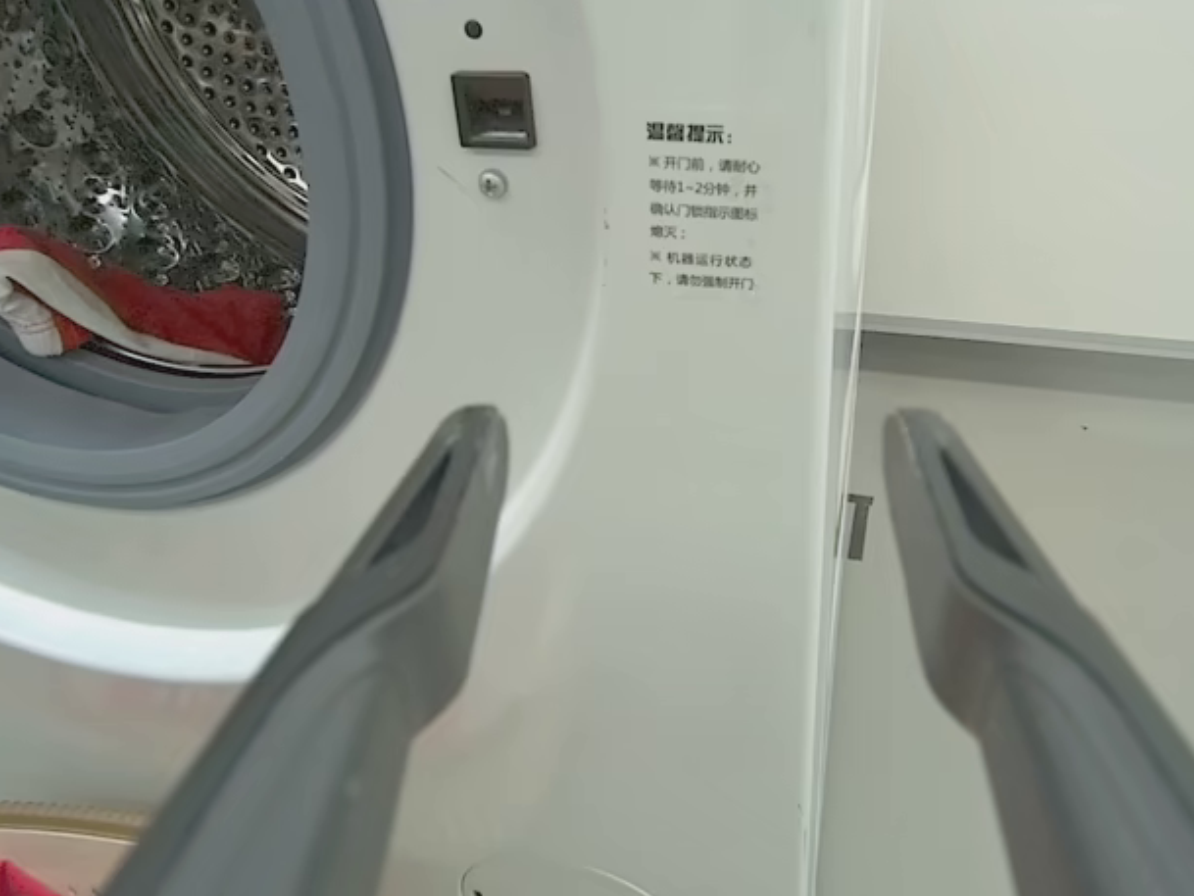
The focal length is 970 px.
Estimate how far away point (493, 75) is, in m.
0.257
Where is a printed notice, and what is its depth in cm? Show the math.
Position in the image: (704, 175)
Endpoints: (703, 296), (706, 124)
Apparent size = sqrt((706 - 703)^2 + (296 - 124)^2) = 172 px
Actual size ≈ 4.5 cm
Distance from the camera = focal length * actual size / apparent size = 970 * 4.5 / 172 = 25.4 cm
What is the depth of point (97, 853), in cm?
44.8
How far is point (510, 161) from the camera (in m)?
0.271
